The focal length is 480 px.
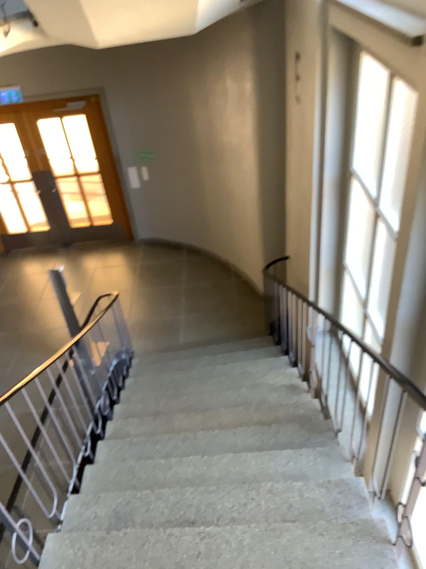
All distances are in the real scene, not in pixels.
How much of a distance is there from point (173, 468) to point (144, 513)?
0.41m

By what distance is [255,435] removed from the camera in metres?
3.24

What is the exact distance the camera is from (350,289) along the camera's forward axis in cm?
417

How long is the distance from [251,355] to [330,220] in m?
1.69

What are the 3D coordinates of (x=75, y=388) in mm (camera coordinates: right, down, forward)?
(-886, 716, 3102)

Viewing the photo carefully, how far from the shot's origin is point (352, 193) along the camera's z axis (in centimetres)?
384

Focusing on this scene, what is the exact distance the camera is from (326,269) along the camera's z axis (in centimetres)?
418

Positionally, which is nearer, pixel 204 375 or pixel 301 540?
pixel 301 540

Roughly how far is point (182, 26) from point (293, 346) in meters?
2.82

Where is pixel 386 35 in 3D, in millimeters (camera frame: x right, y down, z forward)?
(789, -1098, 2166)

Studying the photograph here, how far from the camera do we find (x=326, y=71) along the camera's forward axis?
326 cm

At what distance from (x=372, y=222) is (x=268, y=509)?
2392mm

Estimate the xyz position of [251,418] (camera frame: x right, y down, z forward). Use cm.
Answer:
(28, 102, 352)

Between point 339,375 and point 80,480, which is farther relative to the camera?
point 339,375

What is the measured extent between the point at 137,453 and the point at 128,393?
1.16 meters

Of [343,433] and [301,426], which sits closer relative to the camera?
[343,433]

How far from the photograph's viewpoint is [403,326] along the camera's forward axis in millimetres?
2383

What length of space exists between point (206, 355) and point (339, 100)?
2.80 meters

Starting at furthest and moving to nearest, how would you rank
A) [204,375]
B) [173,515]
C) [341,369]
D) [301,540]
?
[204,375] → [341,369] → [173,515] → [301,540]

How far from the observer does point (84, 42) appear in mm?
3781

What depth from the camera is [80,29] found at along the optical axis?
11.2 feet

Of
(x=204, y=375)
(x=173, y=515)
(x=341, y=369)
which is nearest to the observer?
(x=173, y=515)

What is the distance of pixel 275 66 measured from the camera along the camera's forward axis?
14.3 feet
